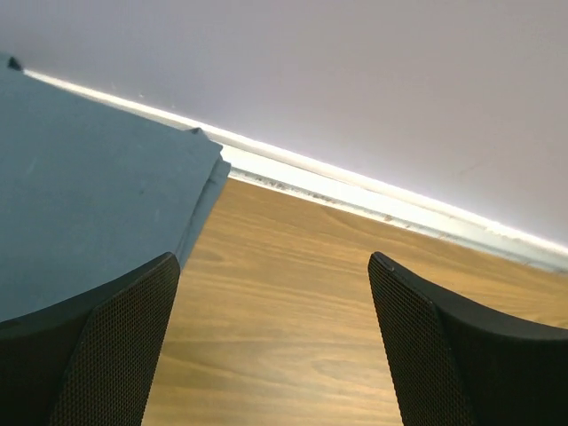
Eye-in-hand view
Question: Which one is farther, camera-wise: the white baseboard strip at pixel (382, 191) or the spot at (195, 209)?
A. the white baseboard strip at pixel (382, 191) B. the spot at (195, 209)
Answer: A.

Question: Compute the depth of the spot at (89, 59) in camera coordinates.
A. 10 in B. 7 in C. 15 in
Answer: A.

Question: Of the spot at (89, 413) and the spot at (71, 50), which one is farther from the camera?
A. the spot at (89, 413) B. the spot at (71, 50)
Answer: B.

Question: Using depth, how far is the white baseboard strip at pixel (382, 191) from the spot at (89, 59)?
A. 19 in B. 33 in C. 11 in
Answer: C.

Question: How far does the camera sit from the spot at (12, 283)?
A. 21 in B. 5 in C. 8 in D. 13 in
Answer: C.

